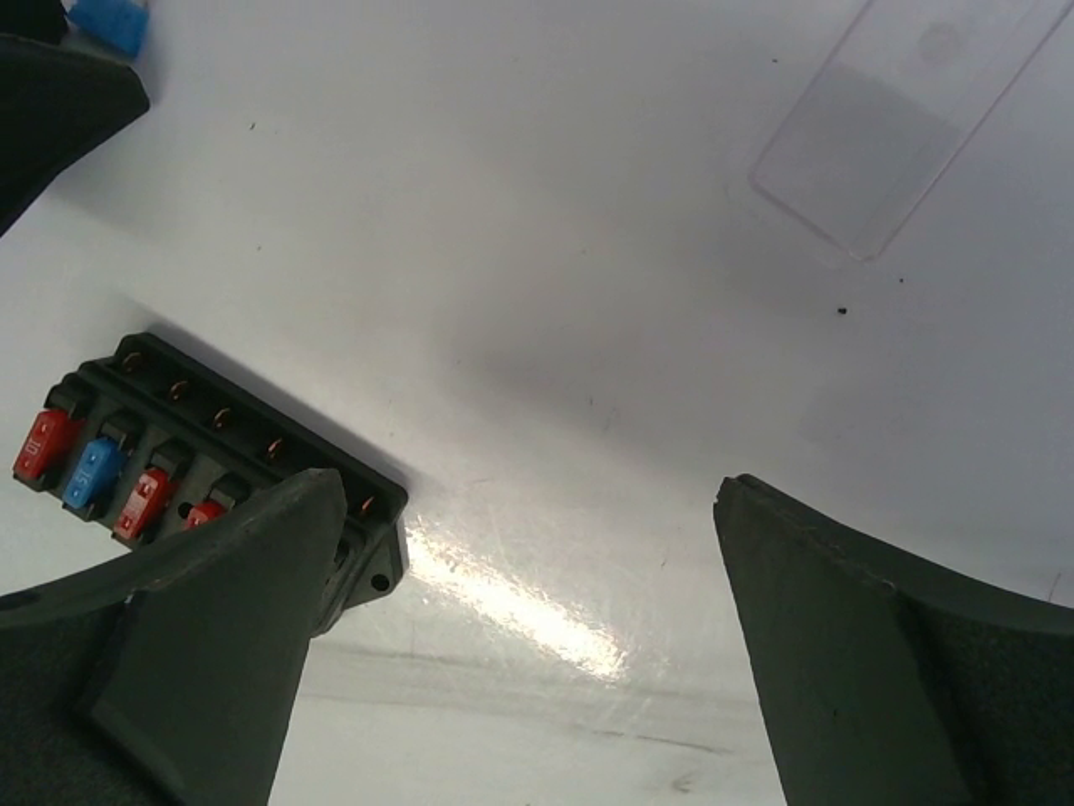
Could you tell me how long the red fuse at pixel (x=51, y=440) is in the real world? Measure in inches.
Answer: 0.8 in.
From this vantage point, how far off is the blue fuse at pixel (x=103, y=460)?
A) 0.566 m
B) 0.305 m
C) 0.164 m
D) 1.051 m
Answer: C)
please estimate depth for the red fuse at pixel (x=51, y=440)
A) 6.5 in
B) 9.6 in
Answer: A)
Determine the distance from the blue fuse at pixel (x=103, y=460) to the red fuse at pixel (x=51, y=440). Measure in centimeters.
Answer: 1.5 cm.
